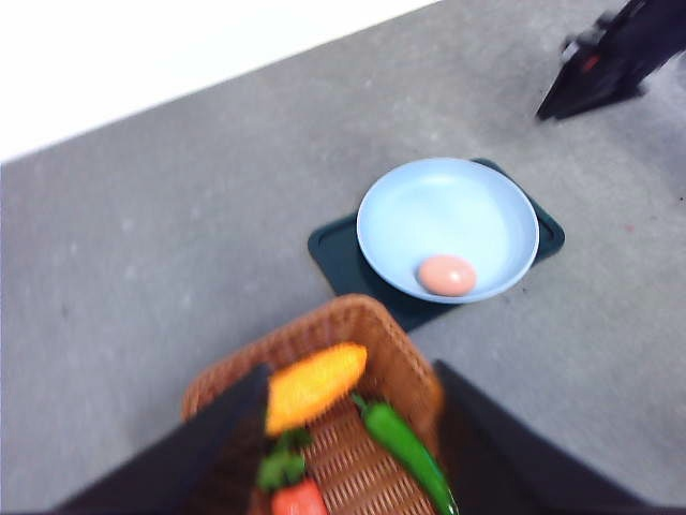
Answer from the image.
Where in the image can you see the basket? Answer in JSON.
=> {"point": [391, 355]}
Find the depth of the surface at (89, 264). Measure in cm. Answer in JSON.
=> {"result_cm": 58.0}
